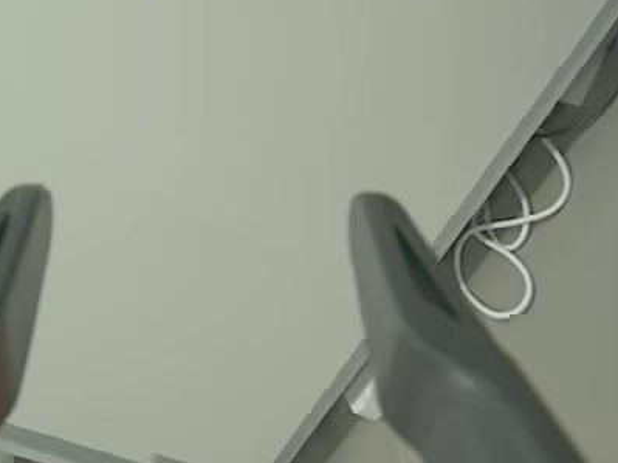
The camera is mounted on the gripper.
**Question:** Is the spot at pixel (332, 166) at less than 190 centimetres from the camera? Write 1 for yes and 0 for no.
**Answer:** 1

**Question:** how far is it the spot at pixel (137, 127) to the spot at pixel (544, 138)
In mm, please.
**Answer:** roughly 469 millimetres

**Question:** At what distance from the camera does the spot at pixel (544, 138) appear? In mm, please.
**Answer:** roughly 911 millimetres

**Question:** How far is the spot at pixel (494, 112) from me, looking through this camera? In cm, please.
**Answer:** roughly 81.9 centimetres

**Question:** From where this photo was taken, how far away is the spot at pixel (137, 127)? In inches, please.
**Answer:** roughly 30.1 inches

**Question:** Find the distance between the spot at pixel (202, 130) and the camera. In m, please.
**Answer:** roughly 0.779 metres

